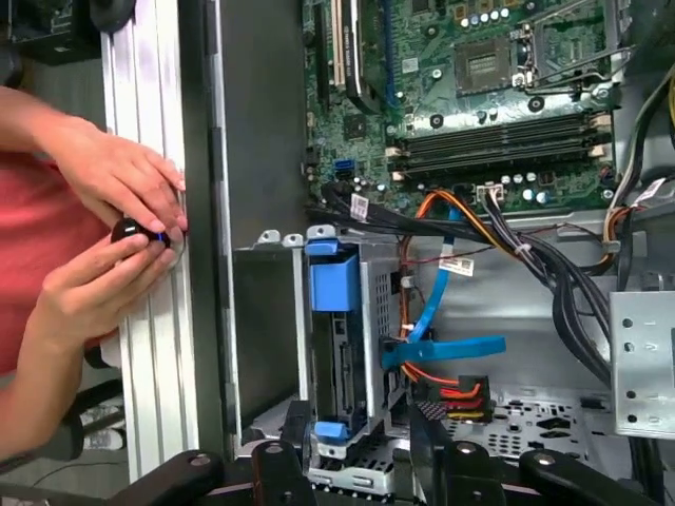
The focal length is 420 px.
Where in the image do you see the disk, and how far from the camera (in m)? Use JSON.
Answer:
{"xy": [341, 365], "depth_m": 0.237}

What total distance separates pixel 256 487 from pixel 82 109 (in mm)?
2126

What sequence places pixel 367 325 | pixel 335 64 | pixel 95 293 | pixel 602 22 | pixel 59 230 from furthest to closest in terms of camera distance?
pixel 59 230
pixel 95 293
pixel 335 64
pixel 602 22
pixel 367 325

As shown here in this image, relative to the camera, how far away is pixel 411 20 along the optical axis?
0.354m

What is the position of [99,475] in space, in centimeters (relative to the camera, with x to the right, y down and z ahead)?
(-96.4, 89.5, 169.5)

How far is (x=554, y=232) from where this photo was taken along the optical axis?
12.72 inches

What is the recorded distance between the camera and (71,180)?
469 mm

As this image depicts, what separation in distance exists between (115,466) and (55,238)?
4.678ft

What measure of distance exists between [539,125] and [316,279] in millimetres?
209

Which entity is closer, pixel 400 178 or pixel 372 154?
pixel 400 178

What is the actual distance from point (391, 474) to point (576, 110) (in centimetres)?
28.1

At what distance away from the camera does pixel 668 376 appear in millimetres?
169

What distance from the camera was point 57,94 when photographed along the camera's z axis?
1864 mm

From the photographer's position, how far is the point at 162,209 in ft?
1.474

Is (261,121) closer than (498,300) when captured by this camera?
Yes

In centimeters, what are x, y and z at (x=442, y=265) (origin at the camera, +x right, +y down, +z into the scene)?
(7.7, 0.5, 29.8)

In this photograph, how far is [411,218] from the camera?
0.291 meters

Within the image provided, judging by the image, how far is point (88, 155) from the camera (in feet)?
1.499
